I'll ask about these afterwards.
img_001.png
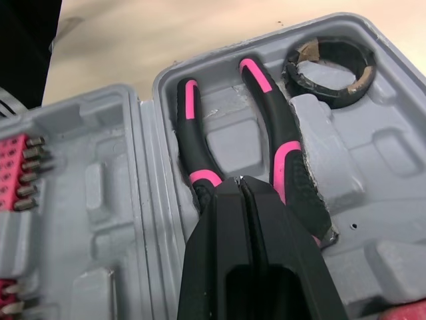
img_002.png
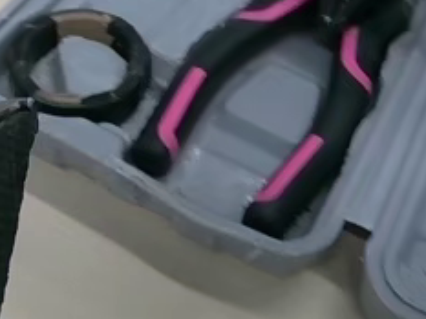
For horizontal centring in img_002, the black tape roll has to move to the right.
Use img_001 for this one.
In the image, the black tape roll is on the right.
